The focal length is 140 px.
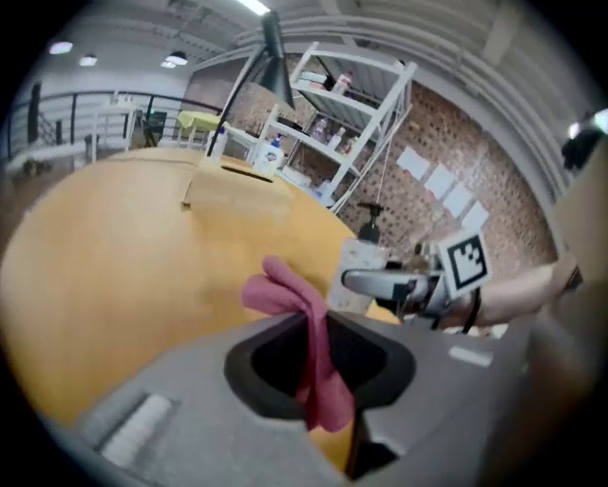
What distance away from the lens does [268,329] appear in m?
0.071

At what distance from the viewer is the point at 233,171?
0.272m

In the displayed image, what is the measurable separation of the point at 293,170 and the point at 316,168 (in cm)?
46.3

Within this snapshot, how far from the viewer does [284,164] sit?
136.9 centimetres

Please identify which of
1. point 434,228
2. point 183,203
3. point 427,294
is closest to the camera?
point 427,294

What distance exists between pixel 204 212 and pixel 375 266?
0.316 meters

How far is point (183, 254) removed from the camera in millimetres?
171

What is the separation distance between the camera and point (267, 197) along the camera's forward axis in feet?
1.037

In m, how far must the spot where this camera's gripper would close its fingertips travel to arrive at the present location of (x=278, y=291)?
0.035

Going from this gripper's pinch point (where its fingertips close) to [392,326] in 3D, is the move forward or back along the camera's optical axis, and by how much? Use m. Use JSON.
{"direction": "back", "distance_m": 0.043}

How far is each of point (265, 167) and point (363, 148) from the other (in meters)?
1.243

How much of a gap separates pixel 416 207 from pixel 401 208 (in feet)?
0.481

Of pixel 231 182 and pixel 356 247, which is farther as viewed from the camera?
pixel 231 182

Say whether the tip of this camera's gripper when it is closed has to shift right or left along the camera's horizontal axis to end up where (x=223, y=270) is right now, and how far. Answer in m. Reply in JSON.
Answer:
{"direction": "left", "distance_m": 0.137}

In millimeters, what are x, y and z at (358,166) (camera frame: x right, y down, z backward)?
(499, -762, -1336)

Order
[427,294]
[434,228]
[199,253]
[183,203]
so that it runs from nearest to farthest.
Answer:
1. [427,294]
2. [199,253]
3. [183,203]
4. [434,228]

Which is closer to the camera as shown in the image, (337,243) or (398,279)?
(398,279)

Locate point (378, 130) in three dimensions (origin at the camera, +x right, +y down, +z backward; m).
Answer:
(0.552, -0.890, -0.921)

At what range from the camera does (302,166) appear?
166.0 centimetres

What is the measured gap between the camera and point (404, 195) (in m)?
1.188

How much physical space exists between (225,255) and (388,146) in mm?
1596

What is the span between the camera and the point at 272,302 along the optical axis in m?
0.108

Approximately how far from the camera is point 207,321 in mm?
133

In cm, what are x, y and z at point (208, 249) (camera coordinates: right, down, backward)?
(-16.3, 1.4, -20.2)

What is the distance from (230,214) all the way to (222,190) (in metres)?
0.053

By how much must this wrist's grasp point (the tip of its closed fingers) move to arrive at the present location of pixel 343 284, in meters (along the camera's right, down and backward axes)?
(0.034, 0.002, -0.063)

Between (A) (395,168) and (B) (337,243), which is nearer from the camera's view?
(B) (337,243)
